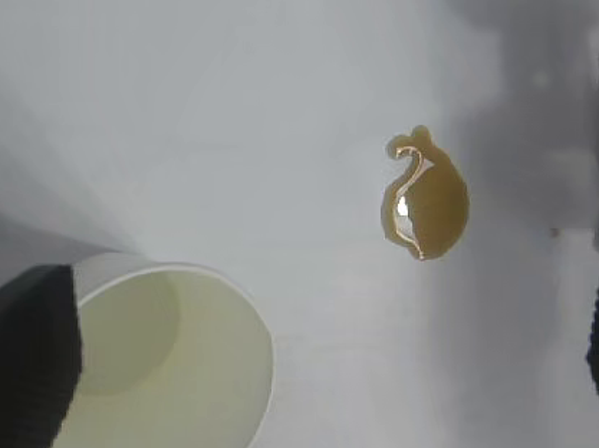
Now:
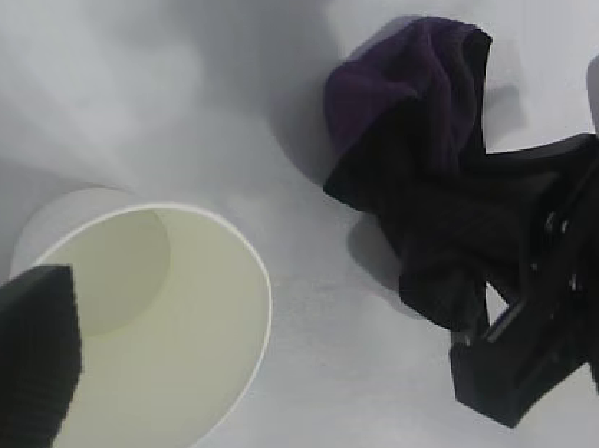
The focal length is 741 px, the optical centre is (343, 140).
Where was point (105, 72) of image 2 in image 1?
[121, 145]
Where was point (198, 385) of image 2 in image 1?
[207, 441]
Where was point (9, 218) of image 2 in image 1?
hidden
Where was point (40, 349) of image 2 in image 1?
on the gripper
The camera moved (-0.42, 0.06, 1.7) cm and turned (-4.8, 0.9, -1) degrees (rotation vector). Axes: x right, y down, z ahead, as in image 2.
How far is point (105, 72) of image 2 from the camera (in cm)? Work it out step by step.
In image 1: (121, 145)
Lens distortion: small
Without the rotation = (121, 145) rotated by (4.8, -0.9, 1) degrees = (108, 79)
Parallax in y = 79 − 72 = 7 px, too small to triangulate
Depth by eye ≈ 25.0 cm
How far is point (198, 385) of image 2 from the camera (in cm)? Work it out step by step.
In image 1: (207, 441)
Lens distortion: small
Without the rotation = (207, 441) rotated by (4.8, -0.9, 1) degrees = (195, 369)
Parallax in y = 369 − 385 = -16 px
Pixels from centre = 369 − 140 = 229 px
Depth = (focal length × move down − pixels from centre × move ahead) / parallax = (741 × 0.06 − 229 × 1.7) / (-16) = (44.46 − 389.3) / (-16) = -344.84 / (-16) = 21.6 cm
